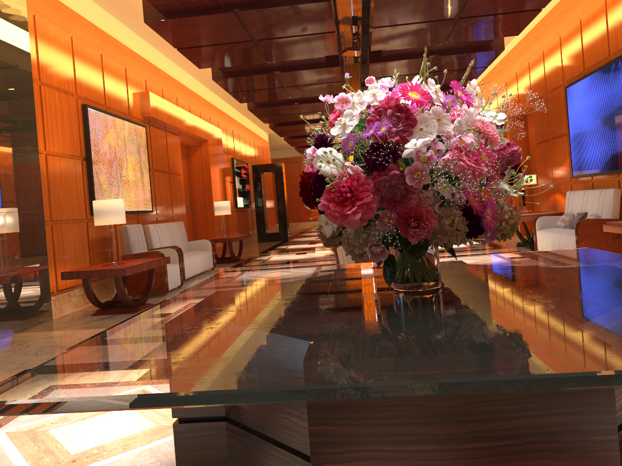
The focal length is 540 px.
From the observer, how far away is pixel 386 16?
6621 millimetres

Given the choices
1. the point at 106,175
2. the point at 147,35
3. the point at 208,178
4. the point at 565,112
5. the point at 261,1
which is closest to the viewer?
the point at 261,1

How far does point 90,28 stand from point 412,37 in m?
4.49

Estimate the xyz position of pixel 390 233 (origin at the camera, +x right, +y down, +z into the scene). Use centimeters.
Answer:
(20, 5, 134)

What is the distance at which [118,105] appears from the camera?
811 centimetres

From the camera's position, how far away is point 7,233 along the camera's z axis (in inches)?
207

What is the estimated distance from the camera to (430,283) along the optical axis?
1527 millimetres

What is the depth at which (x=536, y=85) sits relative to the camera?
9.95 metres

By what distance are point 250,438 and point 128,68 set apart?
8.37m

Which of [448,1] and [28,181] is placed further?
[448,1]

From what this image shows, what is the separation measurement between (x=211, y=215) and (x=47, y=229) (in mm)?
6421

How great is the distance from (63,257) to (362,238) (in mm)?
5764

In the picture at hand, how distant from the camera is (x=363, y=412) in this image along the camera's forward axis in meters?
0.94

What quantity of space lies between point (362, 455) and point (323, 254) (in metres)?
10.3

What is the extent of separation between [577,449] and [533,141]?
456 inches

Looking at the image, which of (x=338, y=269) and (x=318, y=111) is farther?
(x=318, y=111)

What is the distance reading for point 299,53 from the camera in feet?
26.0

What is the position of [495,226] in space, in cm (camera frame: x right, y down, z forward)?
(50, 4, 146)

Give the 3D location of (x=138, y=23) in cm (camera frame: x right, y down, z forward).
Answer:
(-278, -303, 869)

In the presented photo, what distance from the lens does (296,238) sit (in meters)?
18.2

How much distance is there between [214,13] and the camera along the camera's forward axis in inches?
241

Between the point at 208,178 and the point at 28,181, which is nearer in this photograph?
the point at 28,181

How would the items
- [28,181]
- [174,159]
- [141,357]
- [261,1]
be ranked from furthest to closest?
[174,159] > [261,1] > [28,181] > [141,357]
